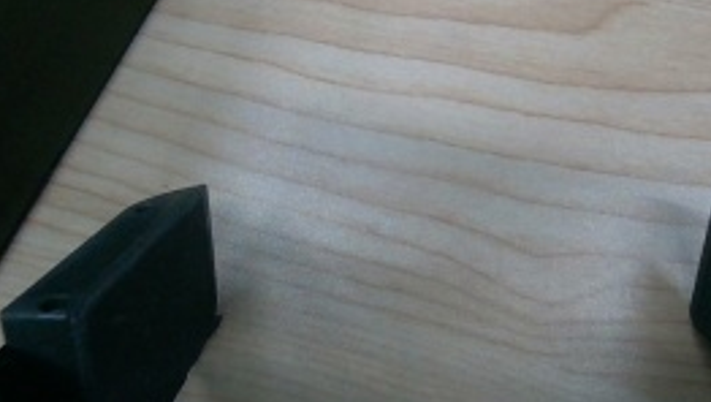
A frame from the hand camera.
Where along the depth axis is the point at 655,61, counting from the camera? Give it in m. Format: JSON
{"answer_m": 0.120}
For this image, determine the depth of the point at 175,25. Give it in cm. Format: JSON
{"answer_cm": 13.3}
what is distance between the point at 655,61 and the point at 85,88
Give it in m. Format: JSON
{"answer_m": 0.117}
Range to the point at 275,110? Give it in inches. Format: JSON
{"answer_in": 4.8}
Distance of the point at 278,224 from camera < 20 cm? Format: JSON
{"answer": true}
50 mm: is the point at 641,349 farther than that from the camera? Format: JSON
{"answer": true}
